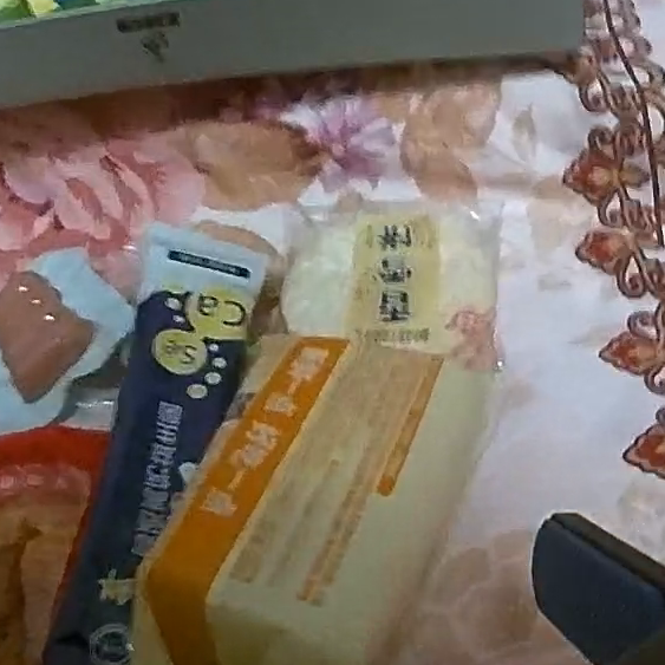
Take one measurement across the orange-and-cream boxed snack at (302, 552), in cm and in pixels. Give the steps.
Actual span ≈ 5.4 cm
Edge pixels: (173, 516), (420, 585)
Apparent span = √((420 - 173)² + (585 - 516)²) = 256 px
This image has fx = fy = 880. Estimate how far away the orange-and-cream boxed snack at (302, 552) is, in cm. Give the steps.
Distance from the camera = focal length · actual span / apparent span = 880 · 5.4 / 256 = 18.6 cm
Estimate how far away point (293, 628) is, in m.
0.158
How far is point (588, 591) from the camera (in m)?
0.108
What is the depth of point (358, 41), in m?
0.313
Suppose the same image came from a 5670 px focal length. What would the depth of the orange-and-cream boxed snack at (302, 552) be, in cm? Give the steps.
Distance from the camera = focal length · actual span / apparent span = 5670 · 5.4 / 256 = 119.6 cm
